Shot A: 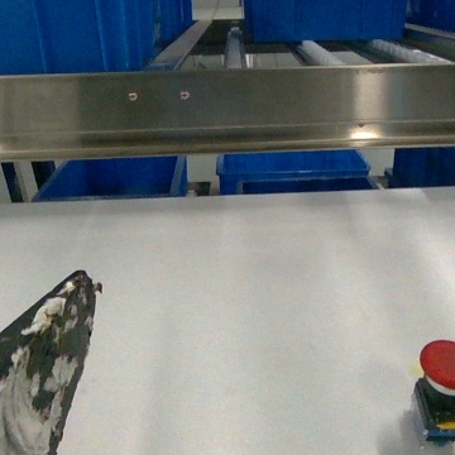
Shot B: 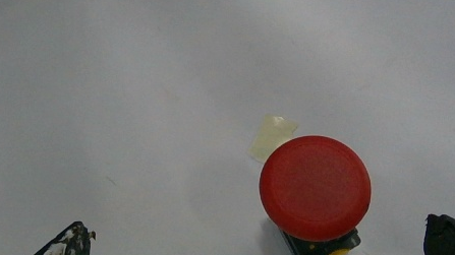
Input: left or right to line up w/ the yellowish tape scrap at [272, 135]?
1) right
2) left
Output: 1
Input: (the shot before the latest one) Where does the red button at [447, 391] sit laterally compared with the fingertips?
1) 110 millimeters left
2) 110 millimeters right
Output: 2
